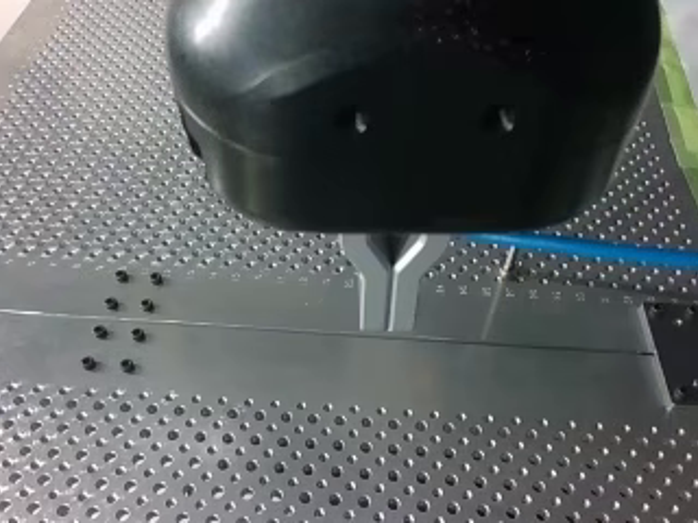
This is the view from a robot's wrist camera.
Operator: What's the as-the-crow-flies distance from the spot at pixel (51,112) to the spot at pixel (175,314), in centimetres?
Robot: 33.1
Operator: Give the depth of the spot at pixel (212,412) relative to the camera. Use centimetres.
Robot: 48.8
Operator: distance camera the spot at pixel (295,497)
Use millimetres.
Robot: 446
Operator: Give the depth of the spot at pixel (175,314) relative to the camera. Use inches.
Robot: 21.6
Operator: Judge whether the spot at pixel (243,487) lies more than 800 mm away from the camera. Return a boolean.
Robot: False
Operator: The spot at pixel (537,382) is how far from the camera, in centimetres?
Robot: 51.6
